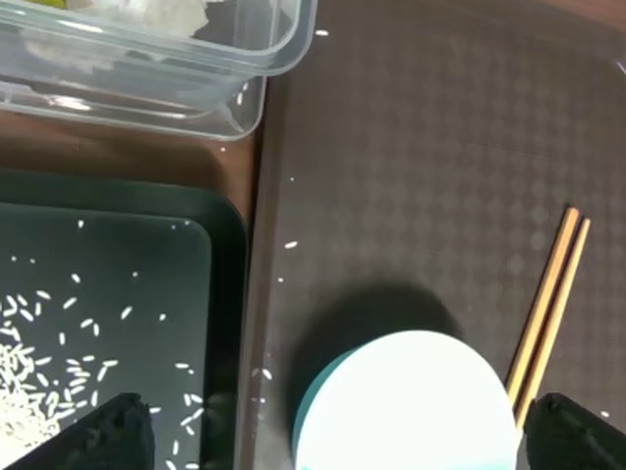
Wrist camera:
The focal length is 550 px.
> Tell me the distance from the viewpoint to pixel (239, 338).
about 0.267 meters
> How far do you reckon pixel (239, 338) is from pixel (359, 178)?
about 0.116 meters
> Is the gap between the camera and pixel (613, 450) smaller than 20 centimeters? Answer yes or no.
yes
